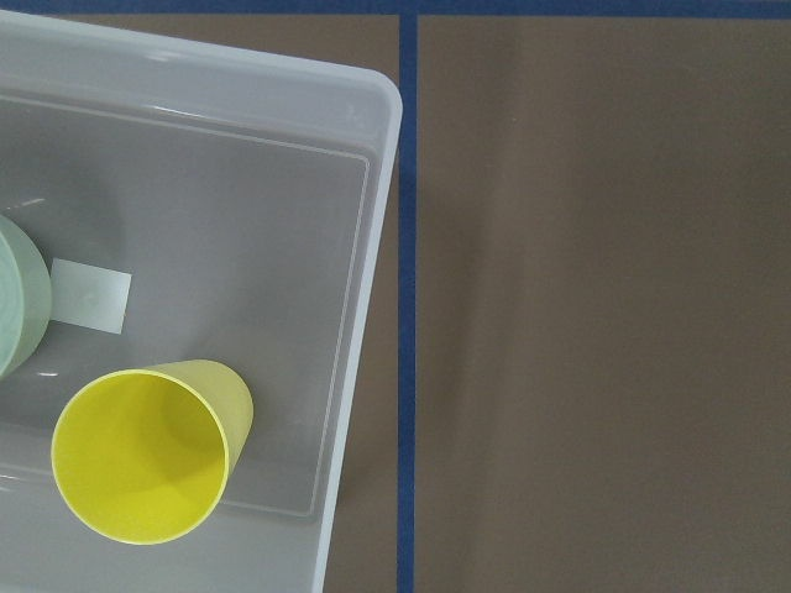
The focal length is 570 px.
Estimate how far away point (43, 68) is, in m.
0.28
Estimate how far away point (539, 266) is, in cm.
32.3
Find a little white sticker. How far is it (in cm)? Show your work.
Location: (89, 293)
Endpoints: (52, 289), (125, 304)
Span in the image = √((125 - 52)² + (304 - 289)²) = 75 px
Real span ≈ 4.2 cm
Distance = focal length × real span / span in the image = 570 × 4.2 / 75 = 31.9 cm
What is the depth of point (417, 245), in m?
0.32
